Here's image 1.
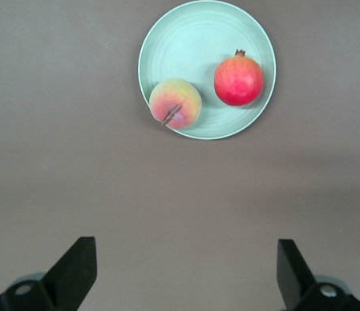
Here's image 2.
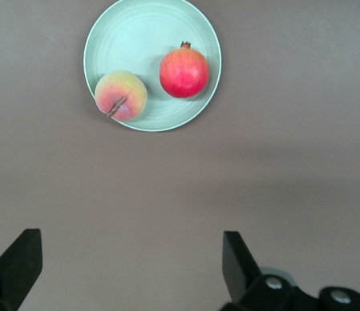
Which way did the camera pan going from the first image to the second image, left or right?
Right
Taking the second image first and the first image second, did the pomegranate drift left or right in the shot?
Right
